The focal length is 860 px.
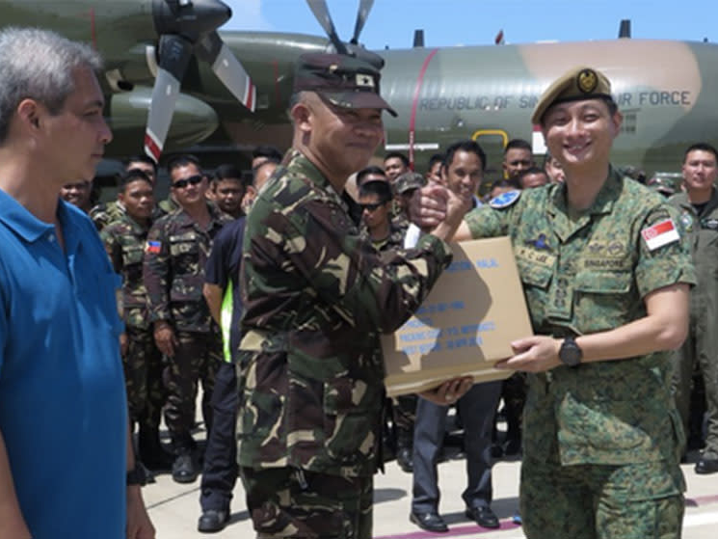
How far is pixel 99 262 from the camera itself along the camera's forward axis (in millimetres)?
2058

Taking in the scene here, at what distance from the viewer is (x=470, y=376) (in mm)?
2477

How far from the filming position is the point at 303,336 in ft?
7.33

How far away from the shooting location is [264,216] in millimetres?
2243

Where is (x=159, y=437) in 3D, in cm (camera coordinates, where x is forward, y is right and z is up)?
(665, -154, -130)

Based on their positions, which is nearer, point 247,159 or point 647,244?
point 647,244

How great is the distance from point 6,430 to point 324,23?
1550 millimetres

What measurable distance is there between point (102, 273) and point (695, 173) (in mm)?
5196

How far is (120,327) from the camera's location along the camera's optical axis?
2094 mm

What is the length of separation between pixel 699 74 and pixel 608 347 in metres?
12.7

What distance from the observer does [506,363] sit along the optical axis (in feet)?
8.02

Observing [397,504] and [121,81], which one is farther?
[121,81]

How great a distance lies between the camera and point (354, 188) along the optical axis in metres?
6.05

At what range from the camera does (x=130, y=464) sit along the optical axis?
2.28m

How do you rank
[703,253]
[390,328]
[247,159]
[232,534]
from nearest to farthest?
[390,328] < [232,534] < [703,253] < [247,159]

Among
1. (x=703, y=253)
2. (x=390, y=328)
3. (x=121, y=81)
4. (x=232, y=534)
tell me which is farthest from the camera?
(x=121, y=81)

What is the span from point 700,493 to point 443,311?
13.4 feet

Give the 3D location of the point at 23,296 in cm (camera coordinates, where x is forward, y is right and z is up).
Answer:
(176, -68, -6)

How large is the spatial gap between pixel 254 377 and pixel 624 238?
1141mm

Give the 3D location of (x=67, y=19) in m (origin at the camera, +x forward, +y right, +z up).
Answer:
(11.84, -4.00, 3.43)

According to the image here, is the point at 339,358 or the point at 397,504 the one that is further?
the point at 397,504

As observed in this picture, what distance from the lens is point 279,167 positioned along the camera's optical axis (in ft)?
7.81

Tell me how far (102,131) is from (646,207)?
154 cm
